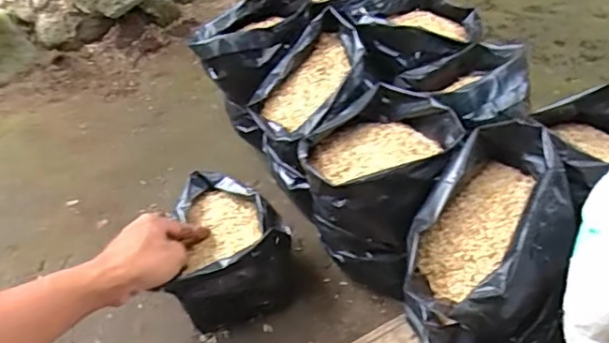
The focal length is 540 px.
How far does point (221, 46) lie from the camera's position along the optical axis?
0.71m

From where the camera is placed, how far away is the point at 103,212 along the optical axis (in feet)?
2.51

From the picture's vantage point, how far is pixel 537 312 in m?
0.53

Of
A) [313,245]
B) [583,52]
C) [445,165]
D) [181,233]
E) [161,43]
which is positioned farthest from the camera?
[161,43]

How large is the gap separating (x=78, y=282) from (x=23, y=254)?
0.995 ft

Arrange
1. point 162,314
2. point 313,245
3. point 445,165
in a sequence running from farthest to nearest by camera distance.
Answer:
point 313,245, point 162,314, point 445,165

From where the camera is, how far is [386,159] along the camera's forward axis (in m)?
0.59

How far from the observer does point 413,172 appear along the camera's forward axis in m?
0.53

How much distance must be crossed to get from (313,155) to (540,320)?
0.29m

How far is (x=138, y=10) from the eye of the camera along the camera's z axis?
3.252 feet

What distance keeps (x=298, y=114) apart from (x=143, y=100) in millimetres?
377

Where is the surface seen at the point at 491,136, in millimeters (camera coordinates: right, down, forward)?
(183, -34, 530)

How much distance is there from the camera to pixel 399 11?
74.3 cm

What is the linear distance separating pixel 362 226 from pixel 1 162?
58.0cm

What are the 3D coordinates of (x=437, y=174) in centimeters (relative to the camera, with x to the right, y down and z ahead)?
(13.1, 0.3, 53.6)

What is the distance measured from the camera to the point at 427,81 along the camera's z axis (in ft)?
2.27

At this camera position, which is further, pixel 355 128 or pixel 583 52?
pixel 583 52

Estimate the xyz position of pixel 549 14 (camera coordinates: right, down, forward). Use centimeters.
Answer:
(45.7, -29.3, 101.1)

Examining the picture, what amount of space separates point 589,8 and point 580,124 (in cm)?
52.8

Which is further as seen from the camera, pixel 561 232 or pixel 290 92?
pixel 290 92

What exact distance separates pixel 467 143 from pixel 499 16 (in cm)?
58.6

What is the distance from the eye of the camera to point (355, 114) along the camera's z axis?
2.039 feet

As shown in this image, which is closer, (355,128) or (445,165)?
(445,165)
